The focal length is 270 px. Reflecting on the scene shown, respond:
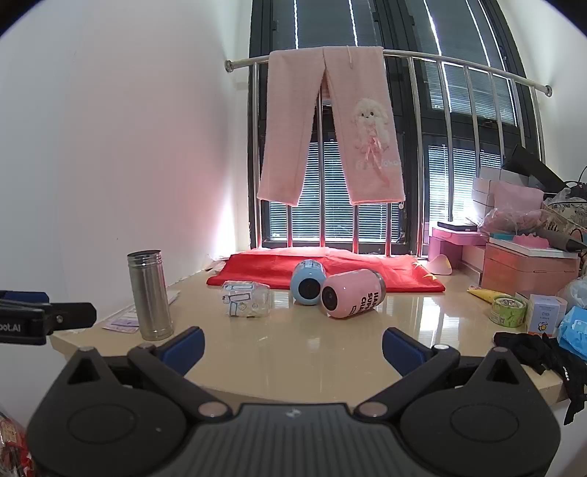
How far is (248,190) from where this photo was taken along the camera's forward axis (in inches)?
46.19

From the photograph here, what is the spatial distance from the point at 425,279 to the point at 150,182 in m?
0.783

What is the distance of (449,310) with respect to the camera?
1.660 ft

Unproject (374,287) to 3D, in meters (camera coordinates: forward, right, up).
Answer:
(0.503, 0.152, -0.045)

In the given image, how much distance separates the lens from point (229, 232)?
44.87 inches

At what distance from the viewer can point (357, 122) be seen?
0.859m

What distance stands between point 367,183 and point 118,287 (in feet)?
2.703

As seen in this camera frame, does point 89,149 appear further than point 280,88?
No

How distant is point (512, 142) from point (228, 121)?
4.170 ft

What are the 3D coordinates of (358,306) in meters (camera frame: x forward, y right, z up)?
(0.488, 0.119, -0.078)

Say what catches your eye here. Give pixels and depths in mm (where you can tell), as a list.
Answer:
- clear printed glass cup [247, 299]
- steel cup [150, 294]: 400 mm
- pink cup [350, 294]: 477 mm
- blue cup [308, 281]: 556 mm

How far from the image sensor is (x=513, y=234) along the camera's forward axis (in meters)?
0.529

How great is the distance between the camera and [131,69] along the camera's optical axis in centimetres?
45.5

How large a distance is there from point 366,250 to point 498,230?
58.8 centimetres

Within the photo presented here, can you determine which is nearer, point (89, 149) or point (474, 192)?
point (89, 149)

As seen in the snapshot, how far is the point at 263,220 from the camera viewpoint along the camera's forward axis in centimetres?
116.6

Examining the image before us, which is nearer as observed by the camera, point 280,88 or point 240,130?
point 280,88

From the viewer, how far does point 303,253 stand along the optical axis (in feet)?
2.984
